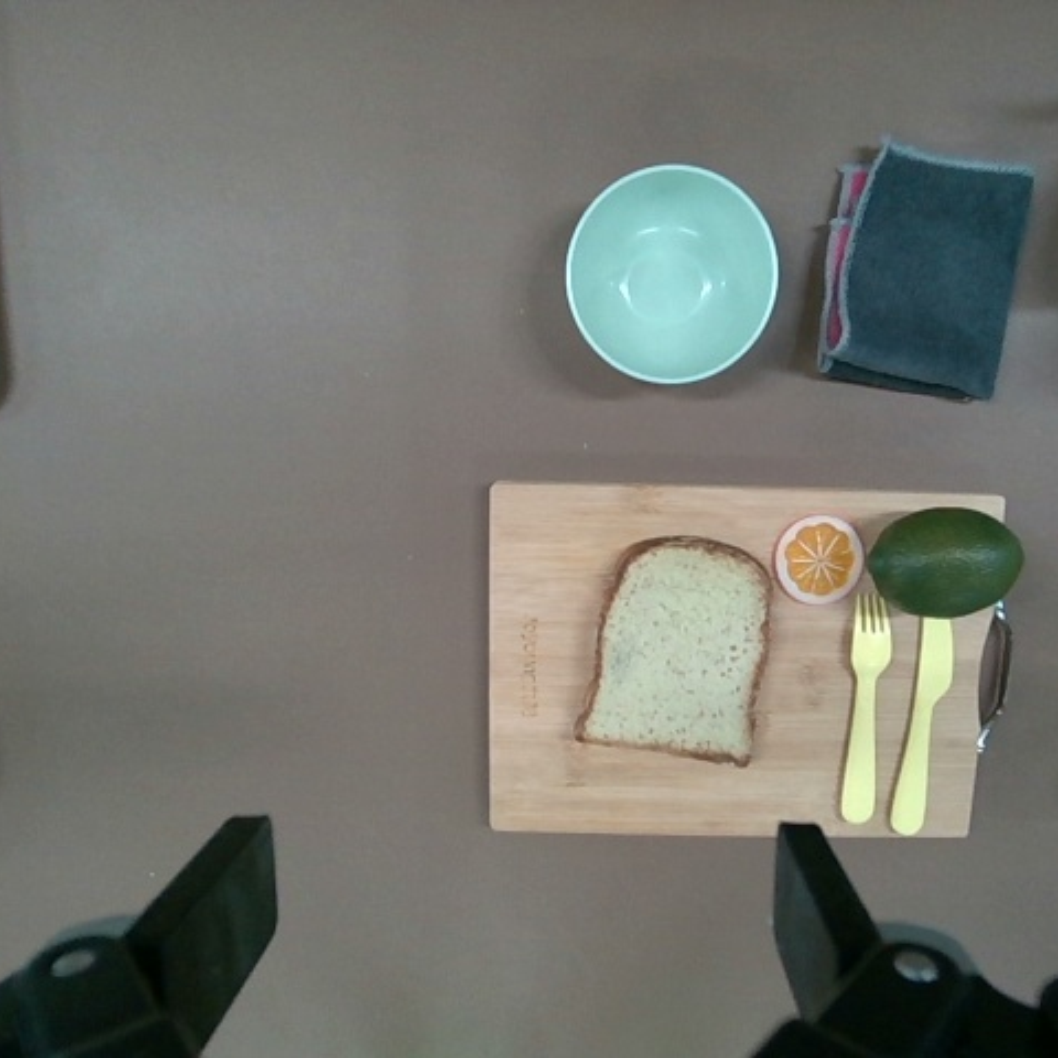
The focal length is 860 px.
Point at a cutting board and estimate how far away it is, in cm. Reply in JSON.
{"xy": [563, 538], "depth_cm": 54.6}
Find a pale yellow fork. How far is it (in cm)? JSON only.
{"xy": [871, 655], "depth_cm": 55.0}
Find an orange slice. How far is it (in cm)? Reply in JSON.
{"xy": [821, 549], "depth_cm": 54.4}
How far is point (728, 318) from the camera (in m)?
0.507
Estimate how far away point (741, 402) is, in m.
0.545
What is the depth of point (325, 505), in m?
0.556
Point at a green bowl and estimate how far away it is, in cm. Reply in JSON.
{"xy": [668, 265], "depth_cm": 51.7}
